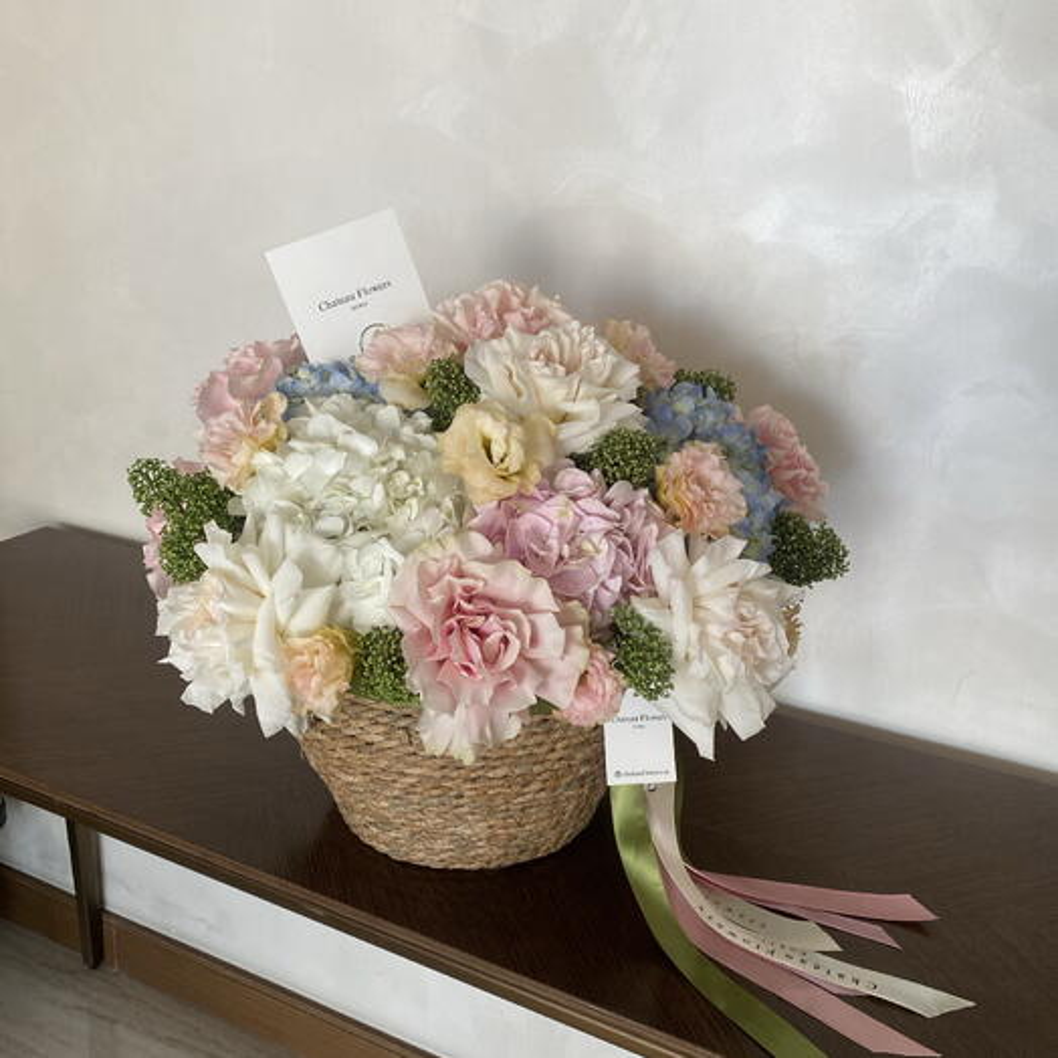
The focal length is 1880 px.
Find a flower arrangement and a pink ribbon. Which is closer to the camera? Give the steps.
Flower arrangement: pixel (517, 604), depth ~ 98.9 cm
Pink ribbon: pixel (820, 897), depth ~ 113.9 cm
Depths: 98.9 < 113.9
Closer to the camera: flower arrangement
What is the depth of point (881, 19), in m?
1.198
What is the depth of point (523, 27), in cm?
132.4
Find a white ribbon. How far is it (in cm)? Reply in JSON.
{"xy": [772, 941], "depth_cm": 109.4}
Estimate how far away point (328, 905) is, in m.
1.129
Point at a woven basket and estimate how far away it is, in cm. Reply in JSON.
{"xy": [455, 792], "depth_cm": 109.0}
